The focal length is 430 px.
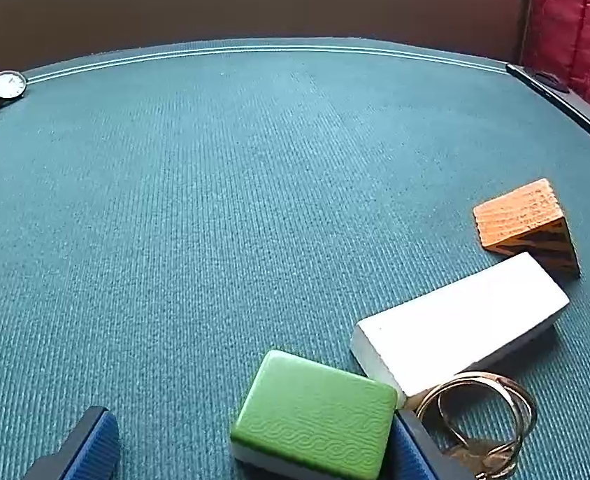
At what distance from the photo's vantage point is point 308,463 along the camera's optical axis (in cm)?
9.3

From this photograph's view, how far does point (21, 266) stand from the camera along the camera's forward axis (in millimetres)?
153

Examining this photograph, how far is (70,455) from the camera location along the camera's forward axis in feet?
0.260

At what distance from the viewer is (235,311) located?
0.482 ft

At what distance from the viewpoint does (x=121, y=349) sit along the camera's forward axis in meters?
0.131

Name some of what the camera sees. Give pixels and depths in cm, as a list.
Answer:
- teal felt table [143,242]: 16.8 cm

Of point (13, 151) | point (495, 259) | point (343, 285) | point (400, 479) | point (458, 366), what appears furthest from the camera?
point (13, 151)

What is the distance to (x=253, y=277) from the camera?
0.159 m

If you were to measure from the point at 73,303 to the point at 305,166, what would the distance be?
12.9 cm

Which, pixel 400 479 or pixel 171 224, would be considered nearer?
pixel 400 479

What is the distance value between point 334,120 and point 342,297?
13.8 centimetres

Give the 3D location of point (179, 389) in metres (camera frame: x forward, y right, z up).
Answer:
(0.123, -0.035, -0.046)

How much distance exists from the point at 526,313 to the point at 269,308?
95 millimetres

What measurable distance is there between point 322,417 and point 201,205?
4.56 inches

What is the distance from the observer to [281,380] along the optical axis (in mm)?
107

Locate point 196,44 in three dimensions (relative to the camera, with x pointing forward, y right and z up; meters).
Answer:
(0.355, -0.084, 0.180)

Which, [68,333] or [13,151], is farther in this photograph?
[13,151]

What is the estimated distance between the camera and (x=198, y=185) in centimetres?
19.8
